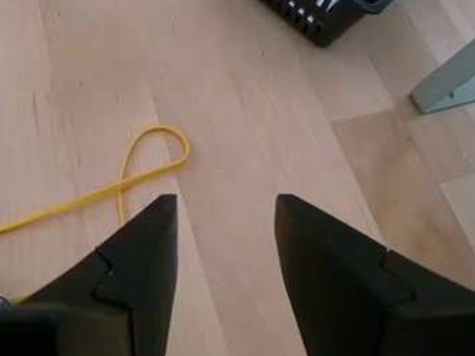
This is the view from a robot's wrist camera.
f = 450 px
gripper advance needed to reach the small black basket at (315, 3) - 15.6 cm
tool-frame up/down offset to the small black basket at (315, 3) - up by 4.1 cm
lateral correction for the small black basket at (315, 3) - right
